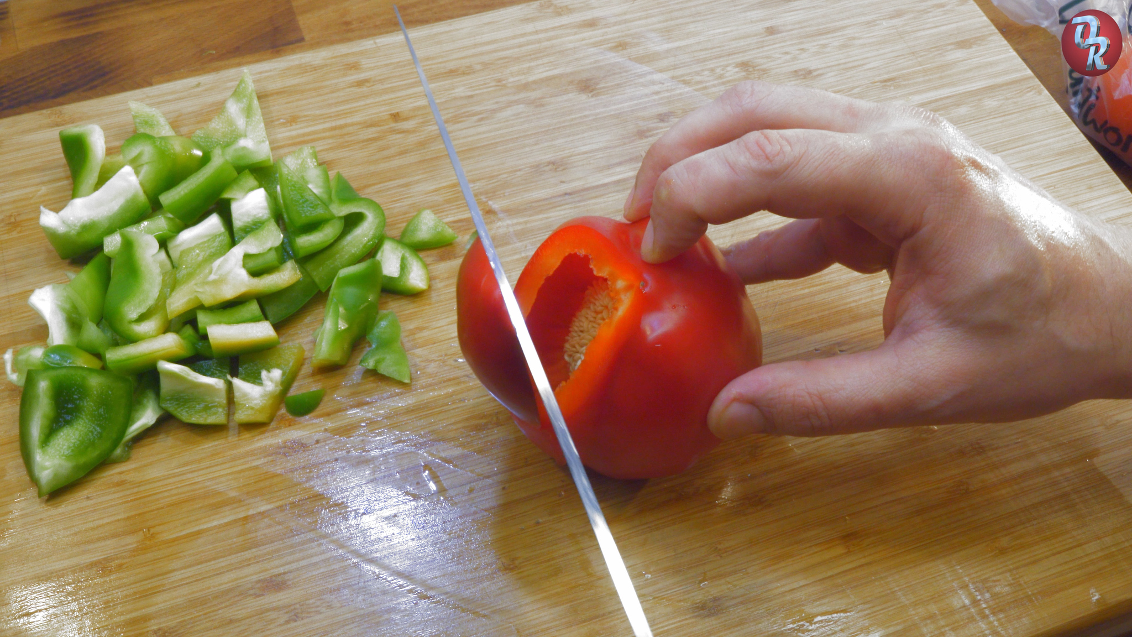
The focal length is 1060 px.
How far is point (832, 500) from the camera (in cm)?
32.7
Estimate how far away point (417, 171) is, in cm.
40.8
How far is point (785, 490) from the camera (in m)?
0.329
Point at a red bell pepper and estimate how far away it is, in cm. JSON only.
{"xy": [612, 344], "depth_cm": 28.8}
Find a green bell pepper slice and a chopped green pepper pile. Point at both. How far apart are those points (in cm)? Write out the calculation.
Green bell pepper slice: at (71, 422), depth ≈ 33.9 cm
Chopped green pepper pile: at (202, 286), depth ≈ 36.1 cm
Difference across the image ≈ 5.6 cm
Depth difference = 36.1 − 33.9 = 2.2 cm
Distance = √(difference across the image² + depth difference²) = √(5.6² + 2.2²) = 6.0 cm
